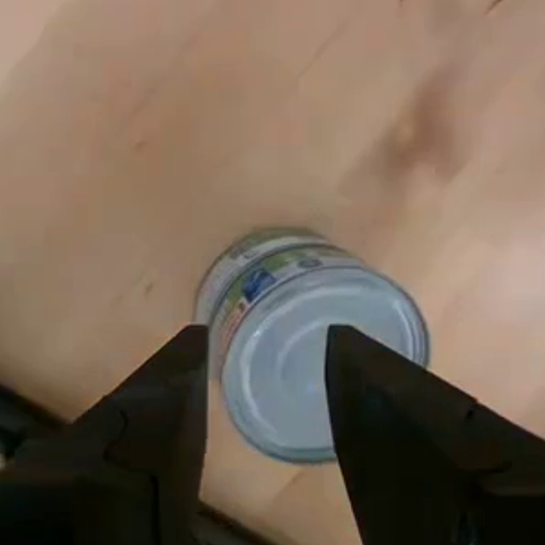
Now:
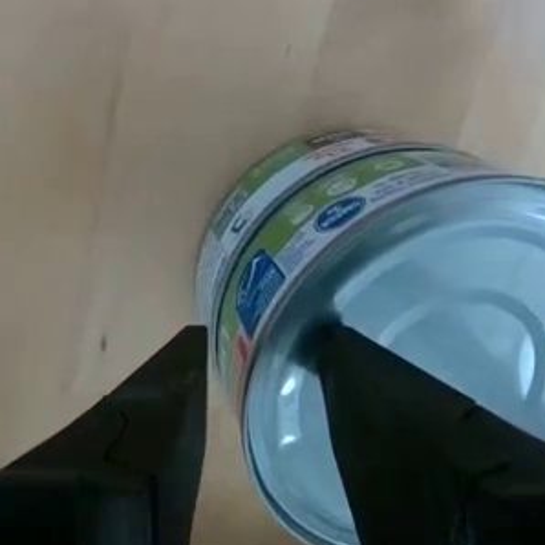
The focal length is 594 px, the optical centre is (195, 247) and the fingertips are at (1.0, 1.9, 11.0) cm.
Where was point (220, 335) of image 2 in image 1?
[223, 304]
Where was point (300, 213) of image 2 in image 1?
[289, 257]
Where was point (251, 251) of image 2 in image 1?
[256, 268]
